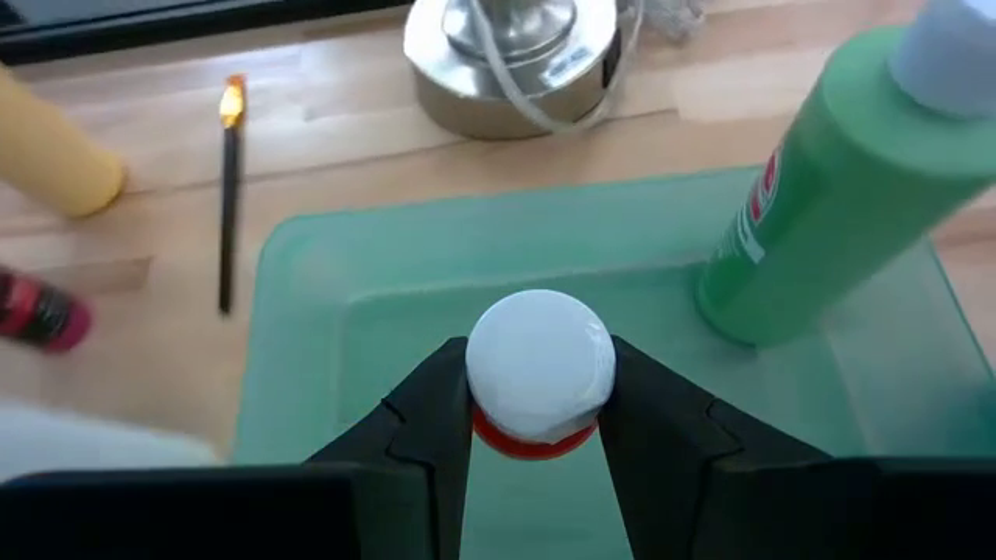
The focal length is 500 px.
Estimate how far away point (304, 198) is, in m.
0.30
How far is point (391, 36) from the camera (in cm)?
35.1
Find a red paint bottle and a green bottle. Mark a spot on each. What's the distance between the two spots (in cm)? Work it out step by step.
Red paint bottle: pixel (42, 316), depth ≈ 25.4 cm
Green bottle: pixel (883, 161), depth ≈ 12.4 cm
Offset in the image plane ≈ 33.1 cm
Depth offset = 25.4 - 12.4 = 13.0 cm
Distance = sqrt(offset in the image plane^2 + depth offset^2) = sqrt(33.1^2 + 13.0^2) = 35.6 cm
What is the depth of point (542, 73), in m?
0.28
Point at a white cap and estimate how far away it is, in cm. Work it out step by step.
Location: (540, 352)
Opposite edges: (507, 297), (573, 431)
Size in the image = sqrt((573 - 507)^2 + (431 - 297)^2) = 149 px
True size ≈ 2.7 cm
Distance = focal length * true size / size in the image = 500 * 2.7 / 149 = 9.1 cm
